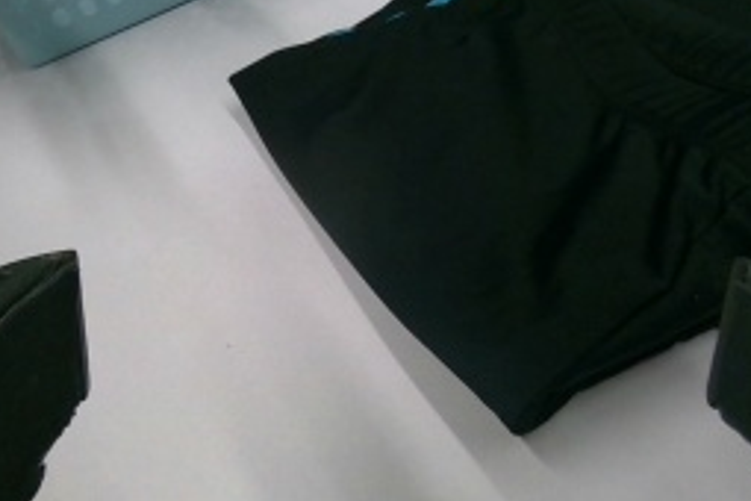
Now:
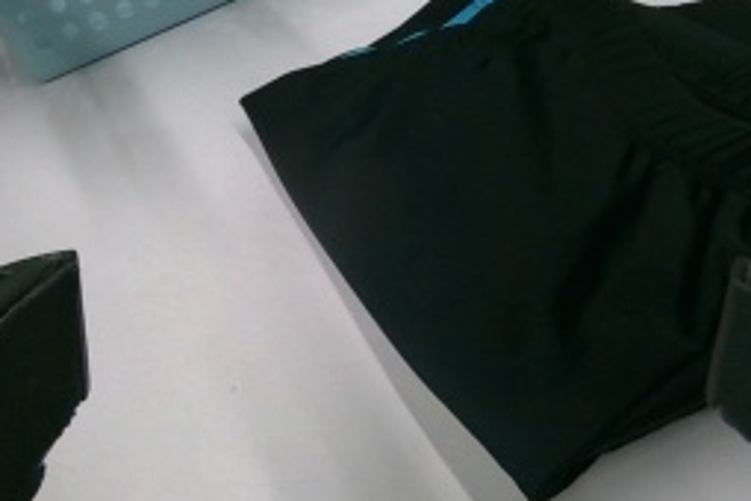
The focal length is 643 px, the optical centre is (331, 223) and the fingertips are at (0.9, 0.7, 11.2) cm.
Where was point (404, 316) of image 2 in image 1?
[390, 270]
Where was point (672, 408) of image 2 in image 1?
[643, 341]
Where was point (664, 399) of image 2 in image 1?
[635, 333]
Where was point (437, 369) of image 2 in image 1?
[419, 316]
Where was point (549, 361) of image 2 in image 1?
[526, 302]
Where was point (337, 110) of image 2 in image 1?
[323, 86]
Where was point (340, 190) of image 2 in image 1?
[327, 159]
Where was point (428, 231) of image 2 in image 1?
[412, 194]
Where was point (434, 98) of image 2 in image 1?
[416, 73]
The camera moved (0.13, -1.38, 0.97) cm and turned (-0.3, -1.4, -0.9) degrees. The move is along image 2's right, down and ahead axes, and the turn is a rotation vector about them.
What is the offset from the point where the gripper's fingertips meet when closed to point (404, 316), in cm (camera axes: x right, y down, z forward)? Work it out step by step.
In image 1: (390, 270)
Lens distortion: small
Without the rotation = (390, 270) rotated by (0.3, 1.4, 0.9) degrees = (405, 268)
Shift in y = 268 - 316 = -48 px
Pixels from centre = 268 - 223 = 45 px
Depth = (focal length · move down - pixels from centre · move ahead) / shift = (643 · (-1.38) - 45 · 0.97) / (-48) = (-887.34 - 43.65) / (-48) = -930.99 / (-48) = 19.4 cm
Right of the camera = (x - centre x) · depth / focal length = (404 - 331) · 19.4 / 643 = 2.2 cm
Down from the camera = (y - centre y) · depth / focal length = (316 - 223) · 19.4 / 643 = 2.8 cm
From the fingertips = (right, down, depth) - fingertips = (2.2, 2.8, 19.4) - (0.9, 0.7, 11.2) = (1.3, 2.1, 8.2) cm
Between the fingers? no
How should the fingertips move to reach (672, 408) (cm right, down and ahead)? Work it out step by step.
In image 1: (643, 341)
Lens distortion: small
Without the rotation = (643, 341) rotated by (0.3, 1.4, 0.9) degrees = (660, 344)
Shift in y = 344 - 408 = -64 px
Pixels from centre = 344 - 223 = 121 px
Depth = (focal length · move down - pixels from centre · move ahead) / shift = (643 · (-1.38) - 121 · 0.97) / (-64) = (-887.34 - 117.37) / (-64) = -1004.71 / (-64) = 15.7 cm
Right of the camera = (x - centre x) · depth / focal length = (672 - 331) · 15.7 / 643 = 8.3 cm
Down from the camera = (y - centre y) · depth / focal length = (408 - 223) · 15.7 / 643 = 4.5 cm
From the fingertips = (right, down, depth) - fingertips = (8.3, 4.5, 15.7) - (0.9, 0.7, 11.2) = (7.4, 3.8, 4.5) cm
Between the fingers? no
